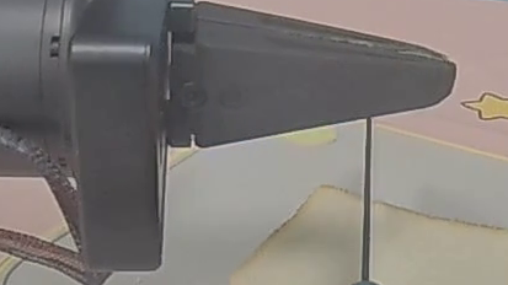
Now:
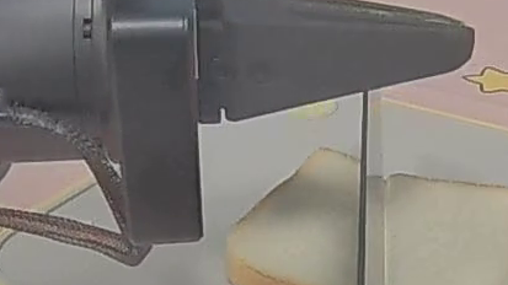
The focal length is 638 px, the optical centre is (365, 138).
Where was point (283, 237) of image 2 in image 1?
[282, 277]
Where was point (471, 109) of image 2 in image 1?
[470, 138]
